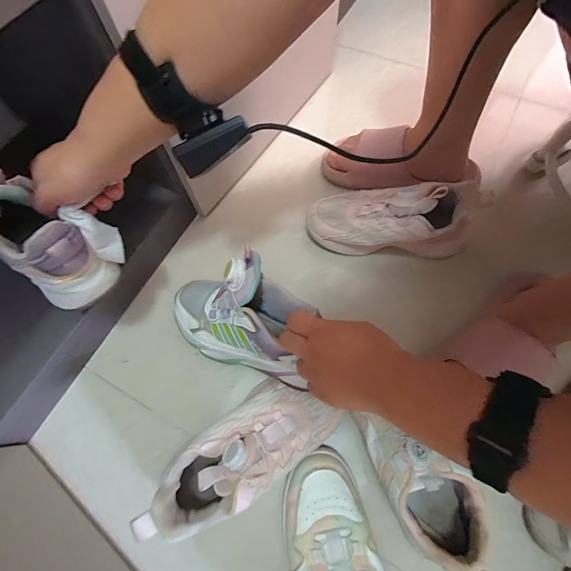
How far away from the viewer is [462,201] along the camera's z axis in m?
0.438

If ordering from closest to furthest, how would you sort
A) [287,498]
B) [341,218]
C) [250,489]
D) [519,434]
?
[519,434] < [250,489] < [287,498] < [341,218]

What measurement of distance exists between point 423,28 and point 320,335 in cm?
69.7

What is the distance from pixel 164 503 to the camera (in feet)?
0.965

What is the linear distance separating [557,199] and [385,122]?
12.79 inches

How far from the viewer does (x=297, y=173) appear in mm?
555

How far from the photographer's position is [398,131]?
49.5 cm

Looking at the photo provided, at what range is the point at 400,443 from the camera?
13.10 inches

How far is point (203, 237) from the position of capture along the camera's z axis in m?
0.526

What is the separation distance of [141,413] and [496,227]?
1.963ft

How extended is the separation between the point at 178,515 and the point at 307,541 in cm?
13.4

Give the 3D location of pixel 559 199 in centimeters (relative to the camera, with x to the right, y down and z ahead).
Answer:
(41.7, -13.1, 47.7)

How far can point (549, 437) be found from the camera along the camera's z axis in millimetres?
179

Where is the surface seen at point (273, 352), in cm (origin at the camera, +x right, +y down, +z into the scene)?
(-1.3, 7.5, 34.7)

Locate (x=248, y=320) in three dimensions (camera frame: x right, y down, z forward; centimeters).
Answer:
(-4.0, 3.9, 34.6)

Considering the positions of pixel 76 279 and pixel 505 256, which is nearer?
pixel 76 279

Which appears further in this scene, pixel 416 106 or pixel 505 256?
pixel 416 106

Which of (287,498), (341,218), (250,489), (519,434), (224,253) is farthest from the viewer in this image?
(224,253)

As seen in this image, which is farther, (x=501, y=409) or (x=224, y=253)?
(x=224, y=253)

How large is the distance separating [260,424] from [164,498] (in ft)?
0.379

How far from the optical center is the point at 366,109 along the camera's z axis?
2.057ft

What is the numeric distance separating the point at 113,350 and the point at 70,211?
221 mm

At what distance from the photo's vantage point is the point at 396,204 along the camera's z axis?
42.6 centimetres
